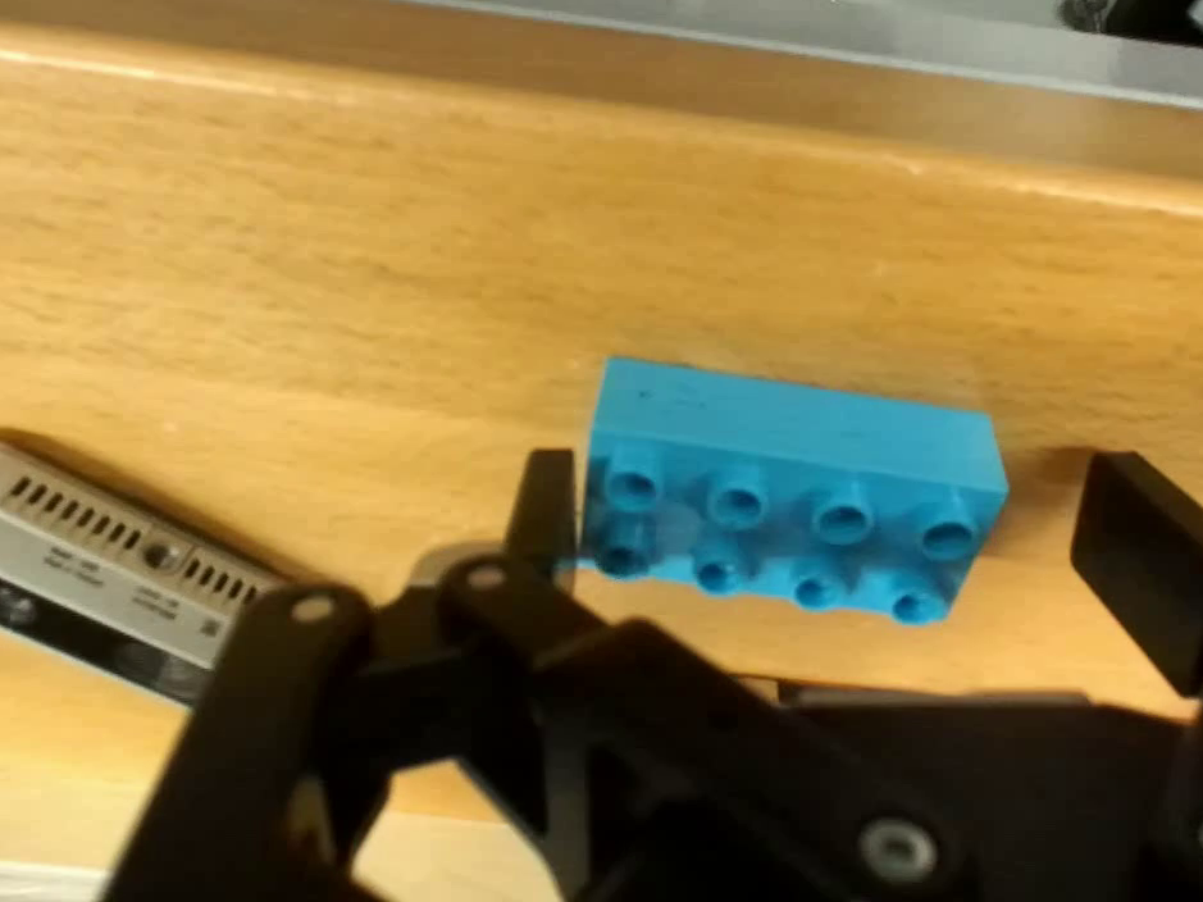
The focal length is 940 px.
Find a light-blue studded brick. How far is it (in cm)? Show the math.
Location: (797, 428)
Opposite edges: (587, 464), (994, 526)
Size in the image = √((994 − 587)² + (526 − 464)²) = 412 px
Physical size ≈ 6.3 cm
Distance = focal length × physical size ÷ size in the image = 940 × 6.3 ÷ 412 = 14.4 cm
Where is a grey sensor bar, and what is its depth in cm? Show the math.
Location: (78, 564)
Opposite edges: (45, 646), (112, 489)
Size in the image = √((112 − 45)² + (646 − 489)²) = 171 px
Physical size ≈ 3.4 cm
Distance = focal length × physical size ÷ size in the image = 940 × 3.4 ÷ 171 = 18.7 cm
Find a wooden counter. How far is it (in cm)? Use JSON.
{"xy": [349, 236], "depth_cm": 14.6}
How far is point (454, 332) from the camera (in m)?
0.157
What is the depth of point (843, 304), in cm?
14.8
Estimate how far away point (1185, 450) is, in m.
0.162
